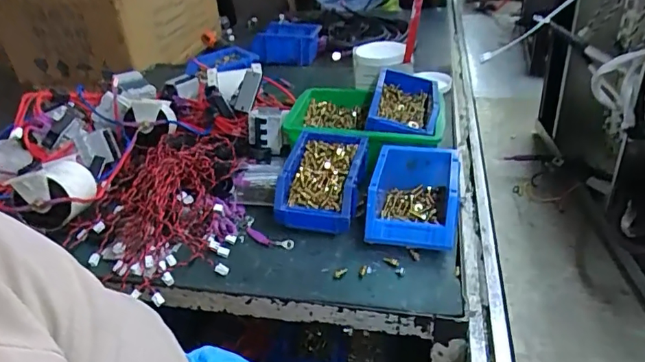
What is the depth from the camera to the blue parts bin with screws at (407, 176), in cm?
65.2
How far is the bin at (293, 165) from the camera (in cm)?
69.8
